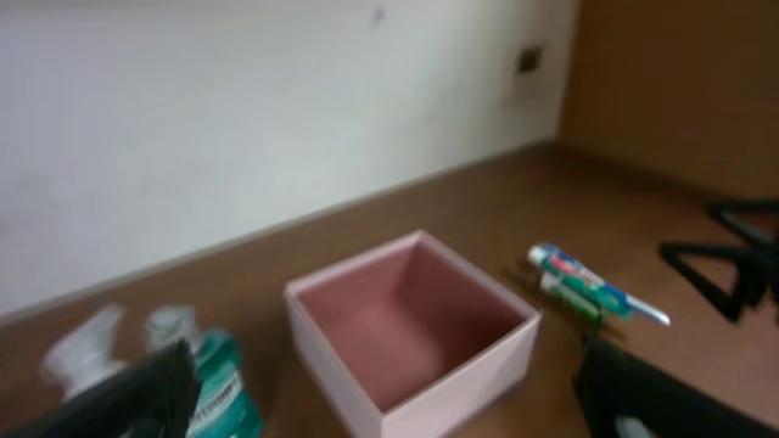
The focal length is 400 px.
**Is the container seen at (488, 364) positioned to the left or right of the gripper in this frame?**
Aligning the TCP with the container requires a shift to the right.

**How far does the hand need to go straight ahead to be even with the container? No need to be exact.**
The forward distance from the fingertips along the tool axis to the container is 190 mm.

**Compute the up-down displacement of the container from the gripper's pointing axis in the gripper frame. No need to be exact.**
The TCP, moving up or down in the tool frame to center on the container, needs to go 200 mm down.

